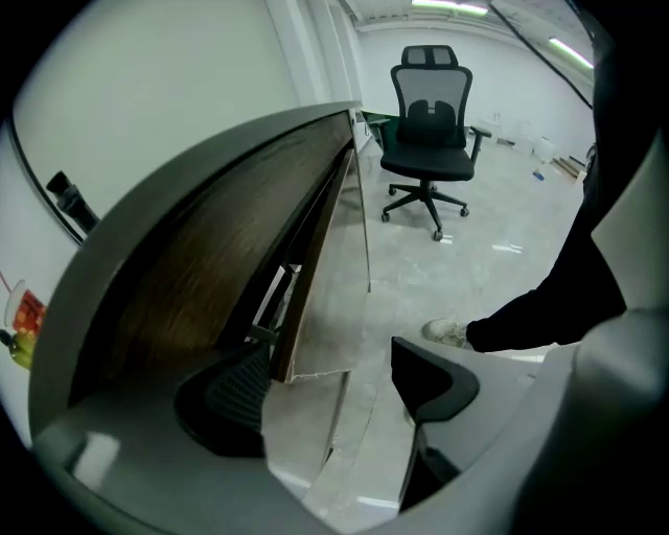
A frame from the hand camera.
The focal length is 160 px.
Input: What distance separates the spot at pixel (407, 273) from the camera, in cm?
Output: Roughly 75.9 cm.
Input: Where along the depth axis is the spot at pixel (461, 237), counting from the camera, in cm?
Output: Roughly 76.7 cm.
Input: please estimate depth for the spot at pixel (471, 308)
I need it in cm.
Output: Roughly 56.0 cm.
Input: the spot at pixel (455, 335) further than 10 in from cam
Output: Yes.
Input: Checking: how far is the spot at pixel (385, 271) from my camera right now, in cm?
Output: Roughly 80.2 cm.
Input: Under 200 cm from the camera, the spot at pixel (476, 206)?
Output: Yes.
